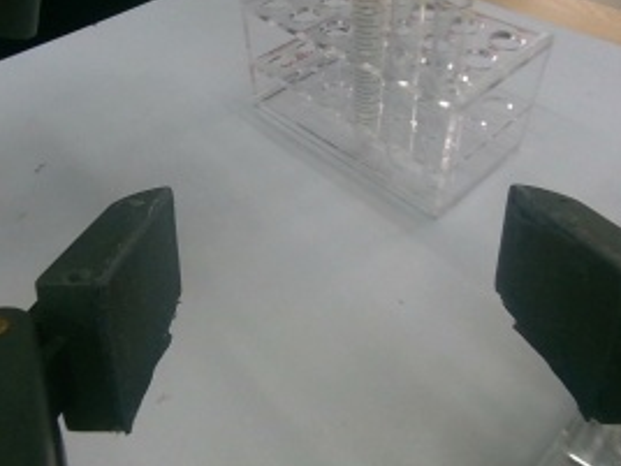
I need to know if point x=110, y=59 is closer than 680 millimeters to the camera. (Y/N) Y
farther from camera: point x=228, y=386 than point x=149, y=40? (Y/N) N
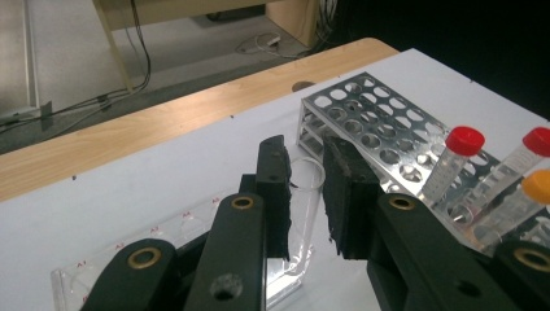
I need to know if point x=493, y=117 is closer than 200 millimeters to the camera. (Y/N) N
farther from camera: point x=238, y=35 than point x=46, y=83? (Y/N) Y
